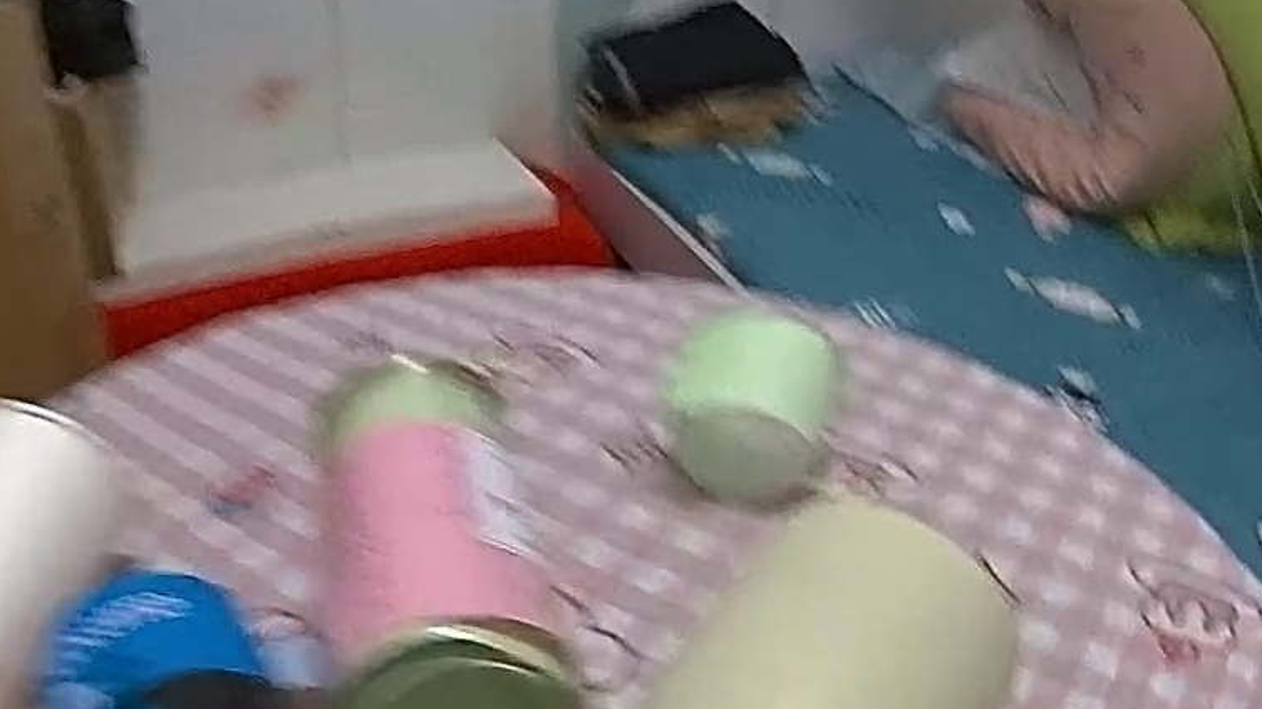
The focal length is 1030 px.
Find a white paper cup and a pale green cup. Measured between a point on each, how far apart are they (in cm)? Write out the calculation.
White paper cup: at (19, 532), depth: about 28.9 cm
Pale green cup: at (755, 381), depth: about 34.6 cm
Offset in the image plane: about 24.0 cm
Depth offset = 34.6 - 28.9 = 5.7 cm
Total distance = sqrt(offset in the image plane^2 + depth offset^2) = sqrt(24.0^2 + 5.7^2) = 24.7 cm
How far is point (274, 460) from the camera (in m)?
0.406
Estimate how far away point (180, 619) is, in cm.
24.2
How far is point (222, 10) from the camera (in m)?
1.437
